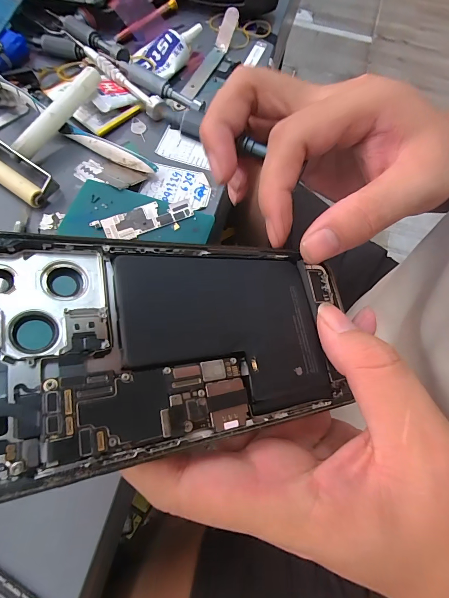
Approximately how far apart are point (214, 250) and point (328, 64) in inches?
69.78

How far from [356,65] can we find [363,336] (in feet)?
6.125

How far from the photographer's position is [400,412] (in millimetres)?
114

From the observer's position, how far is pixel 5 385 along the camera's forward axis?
9.4cm

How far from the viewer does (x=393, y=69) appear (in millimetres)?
1496

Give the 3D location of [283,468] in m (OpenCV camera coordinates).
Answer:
(0.021, 0.061, 0.114)

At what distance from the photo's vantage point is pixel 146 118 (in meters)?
0.298

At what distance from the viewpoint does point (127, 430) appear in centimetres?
10.0

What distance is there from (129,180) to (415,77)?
5.972 feet

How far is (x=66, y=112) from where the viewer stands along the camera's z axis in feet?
0.887

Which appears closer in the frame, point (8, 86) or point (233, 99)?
point (233, 99)

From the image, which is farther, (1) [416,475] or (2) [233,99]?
(2) [233,99]

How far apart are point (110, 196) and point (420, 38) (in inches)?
80.15

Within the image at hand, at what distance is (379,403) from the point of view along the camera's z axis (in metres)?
0.118

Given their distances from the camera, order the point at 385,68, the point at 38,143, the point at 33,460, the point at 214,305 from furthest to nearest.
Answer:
the point at 385,68
the point at 38,143
the point at 214,305
the point at 33,460

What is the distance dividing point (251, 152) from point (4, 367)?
0.155 meters

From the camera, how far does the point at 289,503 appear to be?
104 millimetres

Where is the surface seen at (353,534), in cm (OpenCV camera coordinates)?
(4.2, 7.6, 10.3)

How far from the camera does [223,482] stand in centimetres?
10.5

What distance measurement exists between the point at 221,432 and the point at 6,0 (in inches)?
17.90

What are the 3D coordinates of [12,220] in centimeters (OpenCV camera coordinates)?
(-16.8, -6.3, 25.1)

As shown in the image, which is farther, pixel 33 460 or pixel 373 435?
pixel 373 435

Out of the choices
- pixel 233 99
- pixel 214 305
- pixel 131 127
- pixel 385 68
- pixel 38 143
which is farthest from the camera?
pixel 385 68
